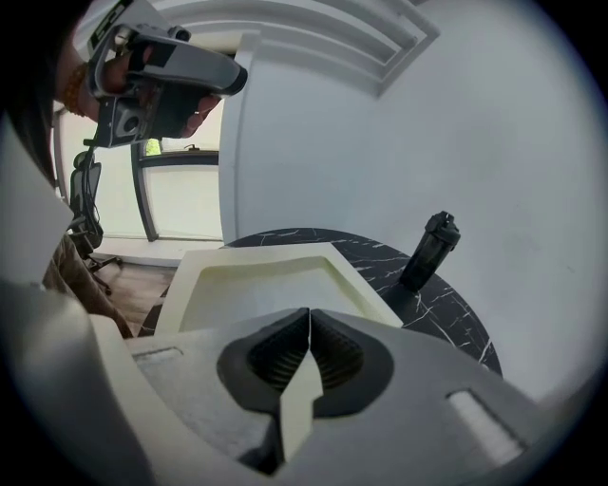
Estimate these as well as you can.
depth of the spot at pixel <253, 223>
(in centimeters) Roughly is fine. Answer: 112
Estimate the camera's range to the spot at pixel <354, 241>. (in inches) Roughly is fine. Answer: 20
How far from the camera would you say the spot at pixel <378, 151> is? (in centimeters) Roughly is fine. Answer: 88
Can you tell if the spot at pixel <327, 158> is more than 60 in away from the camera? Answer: nope
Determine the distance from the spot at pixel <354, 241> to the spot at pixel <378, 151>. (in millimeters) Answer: 821
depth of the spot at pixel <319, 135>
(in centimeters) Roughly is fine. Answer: 89
